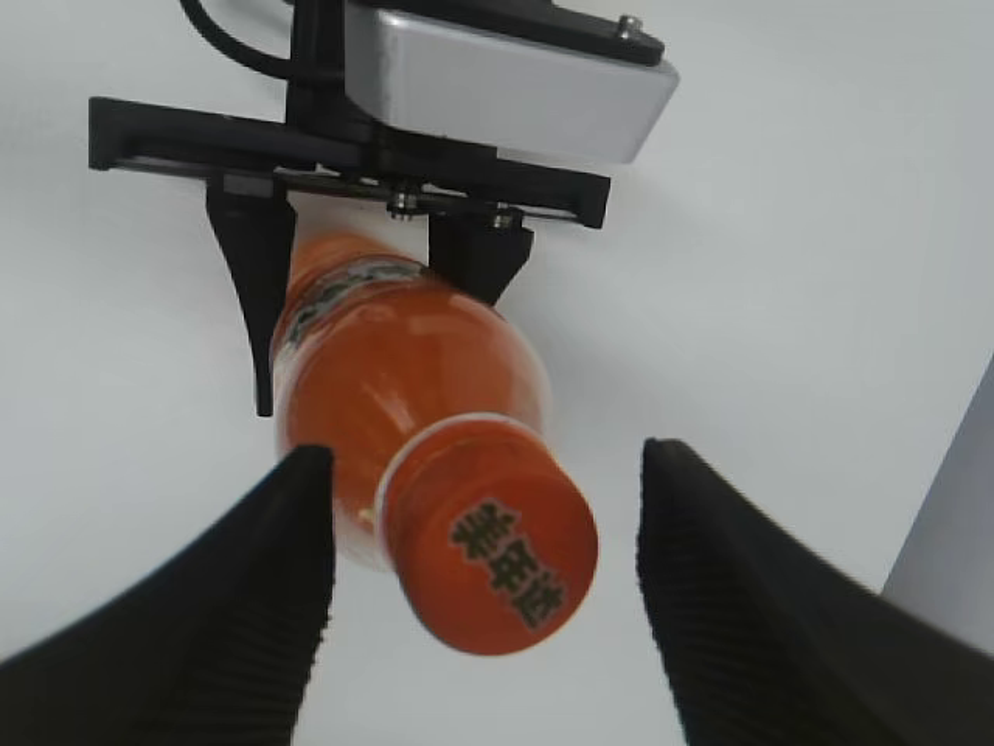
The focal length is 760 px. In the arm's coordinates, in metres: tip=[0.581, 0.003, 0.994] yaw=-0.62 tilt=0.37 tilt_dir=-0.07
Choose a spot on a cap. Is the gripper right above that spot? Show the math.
Cap: at (500, 557)
Where the gripper would land: (493, 504)
Gap right in the picture ≈ -0.004 m
Gap up in the picture ≈ -0.001 m
Picture right, in the arm's axes = (cos(yaw), sin(yaw)) = (cos(-0.62), sin(-0.62)) = (0.814, -0.581)
Picture up, in the arm's axes = (-sin(yaw), cos(yaw)) = (0.581, 0.814)
Move = gap right × picture right + gap up × picture up = -0.004 × (0.814, -0.581) + (-0.001) × (0.581, 0.814) = (-0.004, 0.002) m
New position = tip + move = (0.581, 0.003) + (-0.004, 0.002) = (0.577, 0.005) m
Length of the move = √((-0.004)² + 0.002²) = 0.004 m
Lined up (within 0.02 m)? 0.004 < 0.02, so yes
